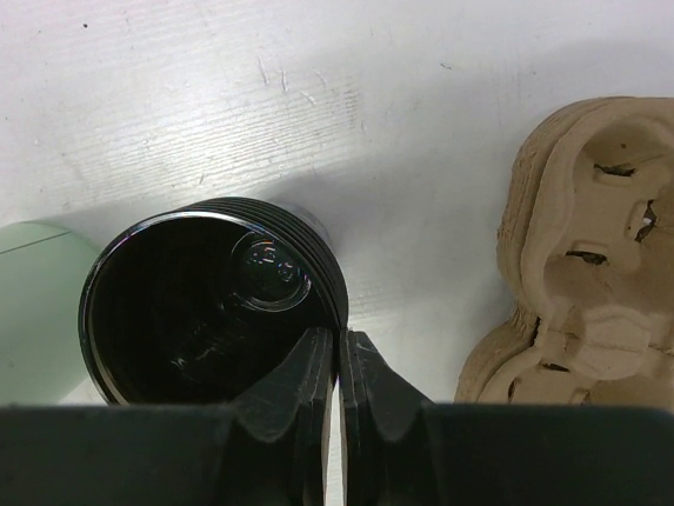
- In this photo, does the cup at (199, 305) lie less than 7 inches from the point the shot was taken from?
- no
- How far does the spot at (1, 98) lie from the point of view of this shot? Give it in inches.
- approximately 10.3 inches
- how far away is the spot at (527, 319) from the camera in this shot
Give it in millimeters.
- approximately 219 millimeters
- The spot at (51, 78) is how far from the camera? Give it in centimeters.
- approximately 25.8 centimeters
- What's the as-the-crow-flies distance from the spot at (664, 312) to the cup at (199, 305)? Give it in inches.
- approximately 8.6 inches
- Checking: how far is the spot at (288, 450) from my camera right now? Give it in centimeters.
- approximately 5.3 centimeters
